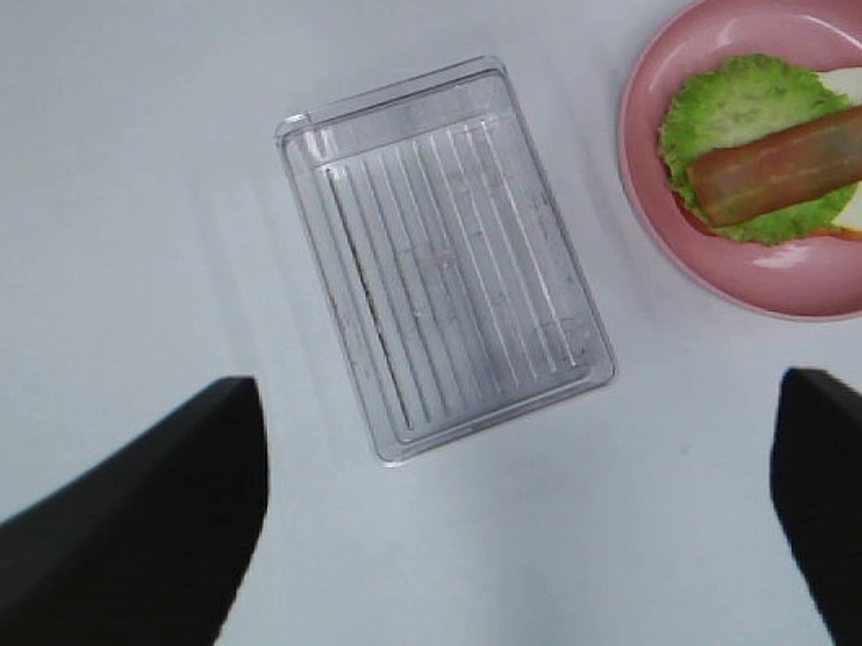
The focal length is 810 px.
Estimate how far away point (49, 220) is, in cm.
47.4
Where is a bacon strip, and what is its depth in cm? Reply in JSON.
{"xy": [792, 166], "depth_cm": 46.5}
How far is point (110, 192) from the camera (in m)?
0.479
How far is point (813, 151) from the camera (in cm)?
46.6
